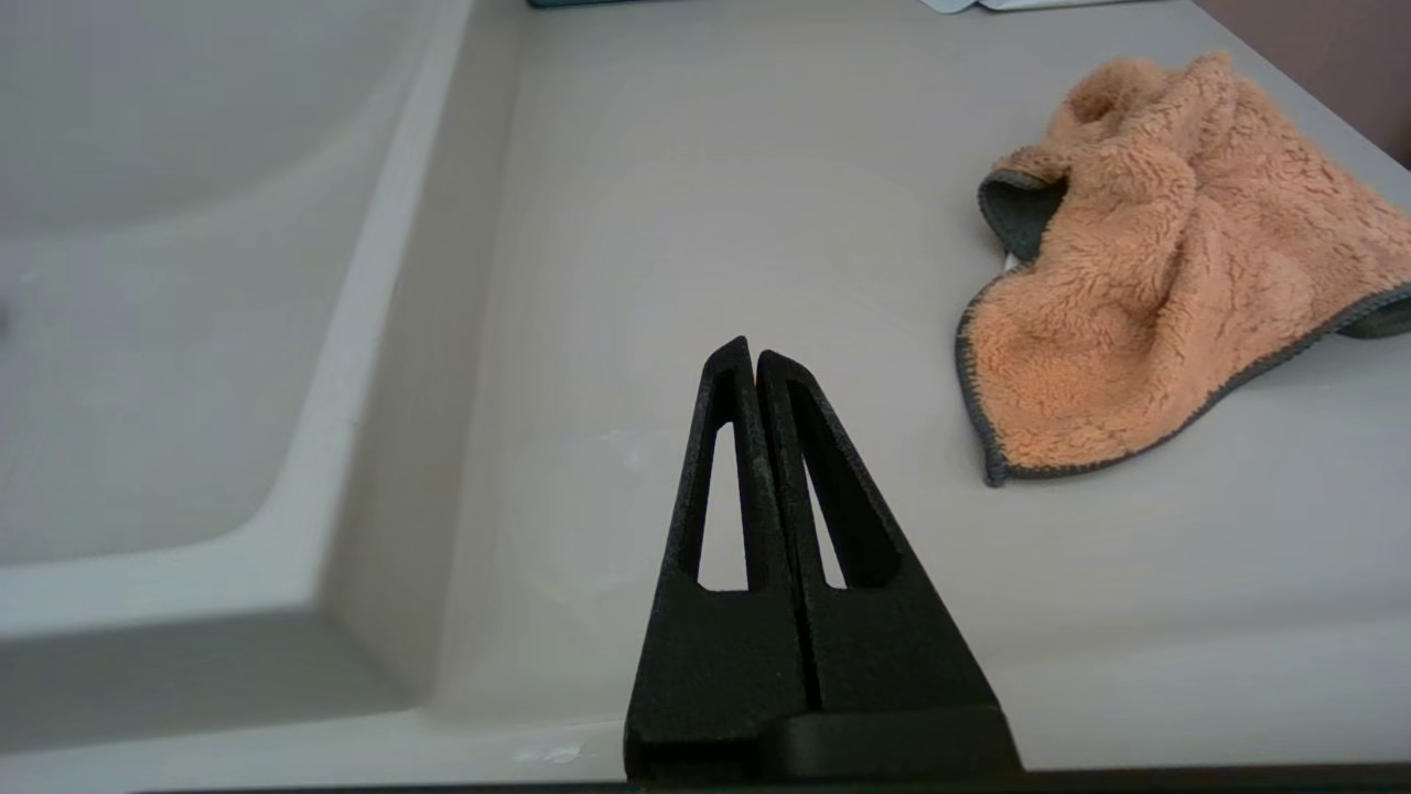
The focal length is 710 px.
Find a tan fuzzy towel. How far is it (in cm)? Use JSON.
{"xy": [1159, 286], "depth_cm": 22.1}
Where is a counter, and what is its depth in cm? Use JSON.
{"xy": [718, 197], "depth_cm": 29.2}
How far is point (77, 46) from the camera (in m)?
0.33
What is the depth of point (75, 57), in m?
0.34
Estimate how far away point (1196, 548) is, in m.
0.19
